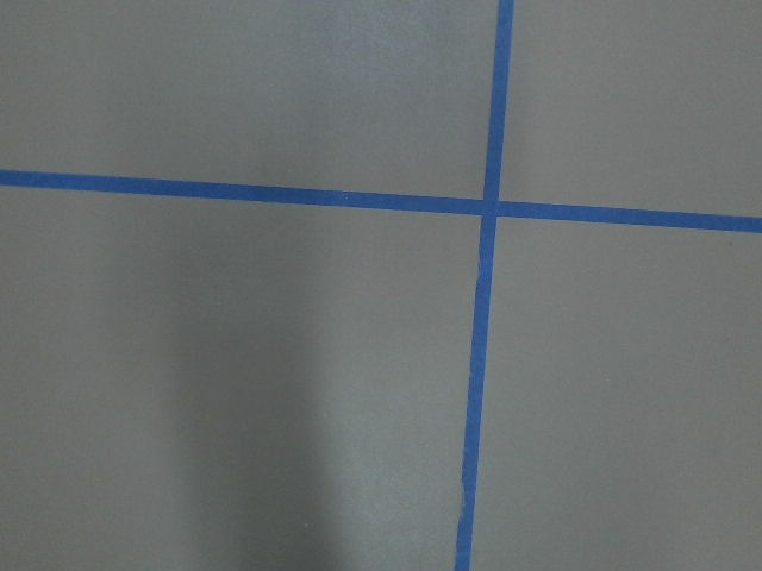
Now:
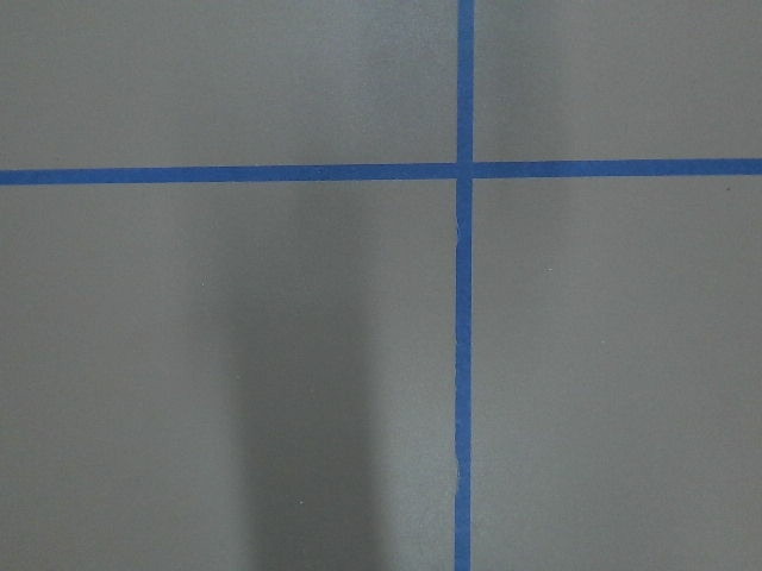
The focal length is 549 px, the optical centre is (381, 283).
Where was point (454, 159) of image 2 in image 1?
[480, 197]
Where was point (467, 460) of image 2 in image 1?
[472, 488]
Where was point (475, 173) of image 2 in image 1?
[501, 211]
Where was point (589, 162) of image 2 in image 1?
[608, 209]
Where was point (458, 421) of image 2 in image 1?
[467, 450]
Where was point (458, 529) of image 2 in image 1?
[459, 553]
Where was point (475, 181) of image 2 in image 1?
[500, 219]
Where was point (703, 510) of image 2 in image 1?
[684, 539]
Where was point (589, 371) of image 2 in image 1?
[593, 407]
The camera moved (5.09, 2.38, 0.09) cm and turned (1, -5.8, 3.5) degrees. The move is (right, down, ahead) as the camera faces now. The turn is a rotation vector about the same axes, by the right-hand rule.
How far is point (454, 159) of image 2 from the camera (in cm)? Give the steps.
Same point in image 1: (480, 197)
Lens distortion: small
Without the rotation = (480, 197) rotated by (-1, 5.8, -3.5) degrees = (533, 197)
Parallax in x = 533 − 454 = 79 px
Pixels from centre = 533 − 381 = 152 px
Depth = (focal length × move right − pixels from centre × move ahead) / parallax = (549 × 5.09 − 152 × 0.09) / 79 = (2794.41 − 13.68) / 79 = 2780.73 / 79 = 35.2 cm
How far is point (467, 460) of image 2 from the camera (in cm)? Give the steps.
Same point in image 1: (472, 488)
Lens distortion: small
Without the rotation = (472, 488) rotated by (-1, 5.8, -3.5) degrees = (544, 496)
Parallax in x = 544 − 467 = 77 px
Pixels from centre = 544 − 381 = 163 px
Depth = (focal length × move right − pixels from centre × move ahead) / parallax = (549 × 5.09 − 163 × 0.09) / 77 = (2794.41 − 14.67) / 77 = 2779.74 / 77 = 36.1 cm
